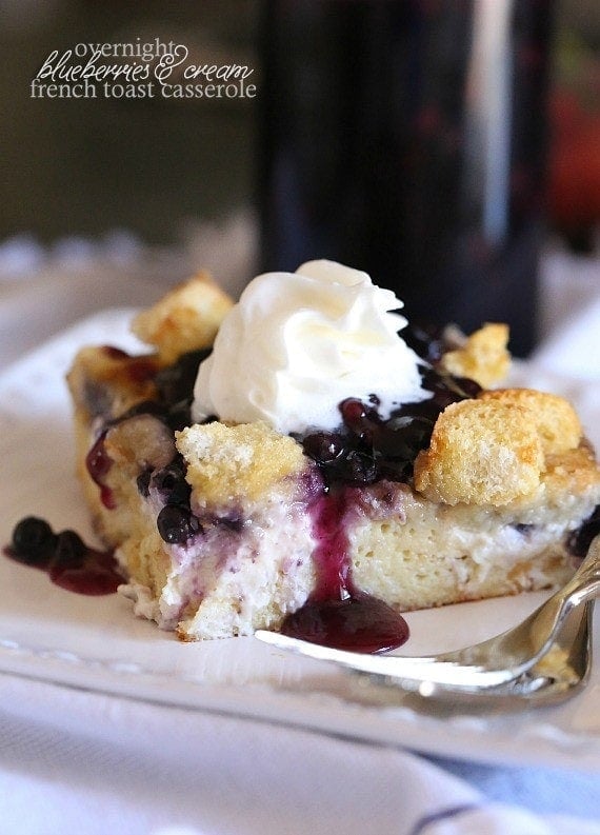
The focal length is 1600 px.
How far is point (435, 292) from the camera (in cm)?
46.9
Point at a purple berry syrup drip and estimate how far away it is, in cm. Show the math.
Pixel: (340, 595)
Edge pixels: (319, 498), (357, 650)
Size in pixels = √((357 - 319)² + (650 - 498)²) = 157 px
Real size ≈ 3.0 cm
Distance from the camera = focal length × real size / size in pixels = 1600 × 3.0 / 157 = 30.6 cm
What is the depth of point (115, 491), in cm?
33.5
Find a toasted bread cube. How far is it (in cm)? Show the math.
Pixel: (183, 318)
Edge pixels: (146, 342), (223, 292)
Size in pixels = √((223 - 146)² + (342 - 292)²) = 92 px
Real size ≈ 2.1 cm
Distance from the camera = focal length × real size / size in pixels = 1600 × 2.1 / 92 = 36.5 cm
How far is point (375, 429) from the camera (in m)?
0.32
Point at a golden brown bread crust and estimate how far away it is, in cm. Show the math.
Pixel: (505, 452)
Edge pixels: (415, 462), (587, 443)
Size in pixels = √((587 - 415)² + (462 - 443)²) = 173 px
Real size ≈ 3.4 cm
Distance from the camera = focal length × real size / size in pixels = 1600 × 3.4 / 173 = 31.4 cm
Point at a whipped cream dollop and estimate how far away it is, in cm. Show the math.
Pixel: (307, 351)
Edge pixels: (196, 380), (406, 323)
Size in pixels = √((406 - 196)² + (380 - 323)²) = 218 px
Real size ≈ 4.4 cm
Distance from the camera = focal length × real size / size in pixels = 1600 × 4.4 / 218 = 32.3 cm
